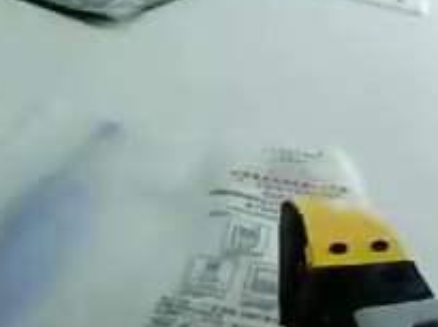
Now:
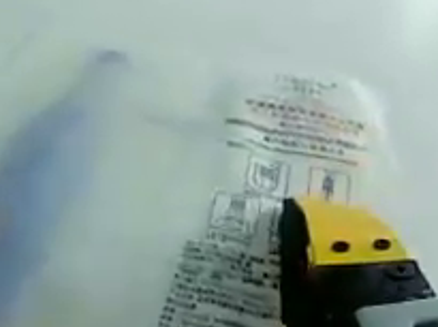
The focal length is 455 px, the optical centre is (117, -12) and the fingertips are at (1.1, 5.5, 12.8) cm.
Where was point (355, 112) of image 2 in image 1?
[339, 178]
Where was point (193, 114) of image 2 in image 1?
[178, 185]
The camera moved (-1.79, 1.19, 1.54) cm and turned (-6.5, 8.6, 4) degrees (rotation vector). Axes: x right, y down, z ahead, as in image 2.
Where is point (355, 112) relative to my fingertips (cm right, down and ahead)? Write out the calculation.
Same point in image 1: (339, 178)
Lens distortion: too large to triangulate
Estimated depth ≈ 16.2 cm
Right of the camera ≈ 9.7 cm
Down from the camera ≈ 5.0 cm
From the fingertips = (right, down, depth) - fingertips = (9.7, 5.0, 16.2) - (1.1, 5.5, 12.8) = (8.6, -0.5, 3.4) cm
Is that point where the fingertips would close? no
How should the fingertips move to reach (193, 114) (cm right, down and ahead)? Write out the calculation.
Same point in image 1: (178, 185)
Lens distortion: too large to triangulate
Estimated depth ≈ 16.5 cm
Right of the camera = (x - centre x) · depth / focal length = (193 - 117) · 16.5 / 455 = 2.8 cm
Down from the camera = (y - centre y) · depth / focal length = (114 - (-12)) · 16.5 / 455 = 4.6 cm
From the fingertips = (right, down, depth) - fingertips = (2.8, 4.6, 16.5) - (1.1, 5.5, 12.8) = (1.7, -0.9, 3.7) cm
Is that point where the fingertips would close? no
